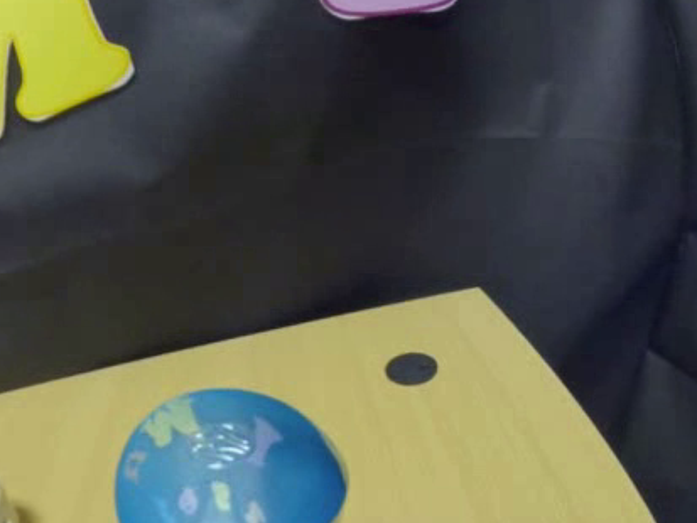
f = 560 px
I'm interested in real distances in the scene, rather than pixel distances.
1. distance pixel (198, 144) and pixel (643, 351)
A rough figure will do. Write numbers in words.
eight hundred eighteen millimetres
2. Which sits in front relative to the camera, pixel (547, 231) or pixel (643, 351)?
pixel (547, 231)
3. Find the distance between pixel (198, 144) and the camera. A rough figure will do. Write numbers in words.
six hundred forty-one millimetres
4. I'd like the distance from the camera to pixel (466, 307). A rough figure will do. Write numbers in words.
seven hundred thirty-five millimetres
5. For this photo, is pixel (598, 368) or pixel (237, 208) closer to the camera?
pixel (237, 208)
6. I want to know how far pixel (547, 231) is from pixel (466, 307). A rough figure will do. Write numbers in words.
one hundred eighty-two millimetres
